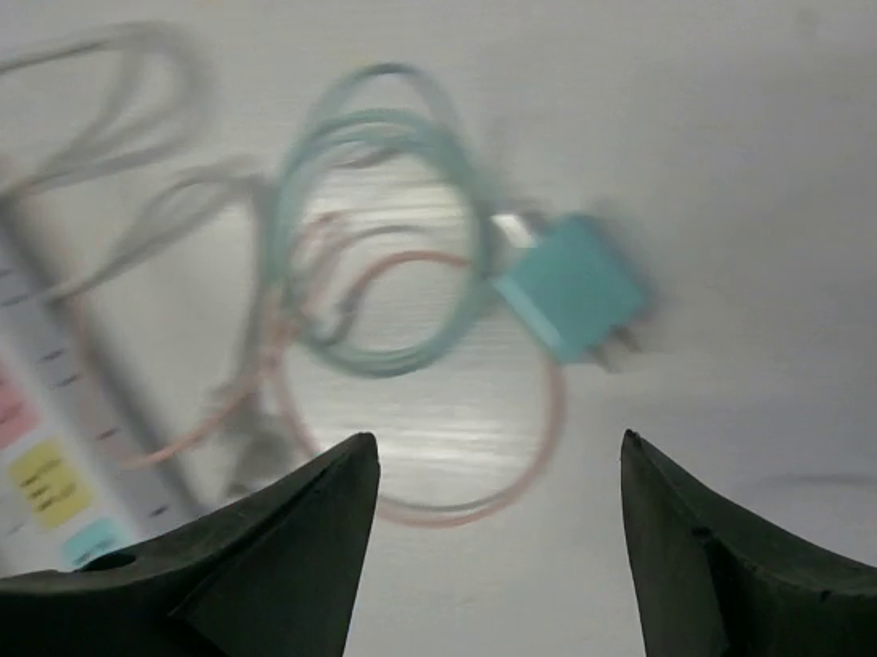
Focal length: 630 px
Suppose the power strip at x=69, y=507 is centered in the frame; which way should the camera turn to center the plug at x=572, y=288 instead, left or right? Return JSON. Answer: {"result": "right"}
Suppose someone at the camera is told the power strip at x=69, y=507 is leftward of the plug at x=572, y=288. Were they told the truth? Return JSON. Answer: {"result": "yes"}
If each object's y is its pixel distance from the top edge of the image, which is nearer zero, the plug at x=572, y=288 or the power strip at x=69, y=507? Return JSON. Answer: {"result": "the plug"}
